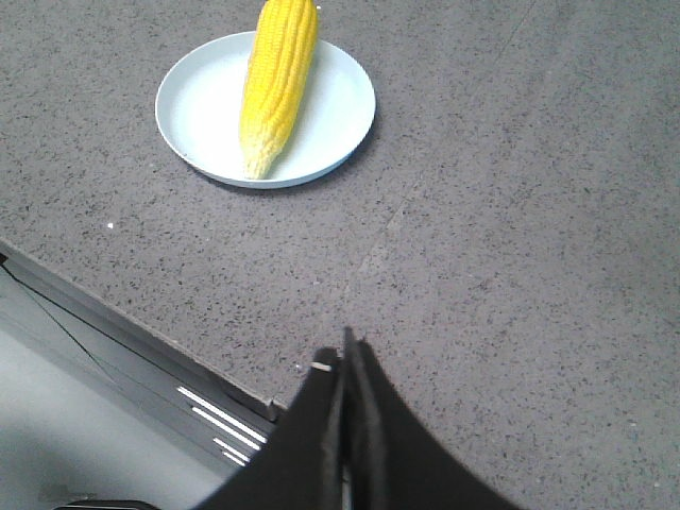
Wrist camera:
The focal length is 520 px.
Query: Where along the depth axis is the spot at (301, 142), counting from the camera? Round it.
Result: About 44 centimetres.
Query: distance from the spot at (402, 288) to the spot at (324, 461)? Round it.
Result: roughly 30 centimetres
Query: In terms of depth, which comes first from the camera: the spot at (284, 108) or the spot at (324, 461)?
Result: the spot at (324, 461)
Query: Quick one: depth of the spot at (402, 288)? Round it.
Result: Its depth is about 37 centimetres.
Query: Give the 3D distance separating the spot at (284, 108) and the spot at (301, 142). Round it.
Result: ~4 centimetres
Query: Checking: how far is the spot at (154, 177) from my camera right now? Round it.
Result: It's about 41 centimetres away.
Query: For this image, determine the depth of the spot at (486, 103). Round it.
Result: I'd estimate 48 centimetres.
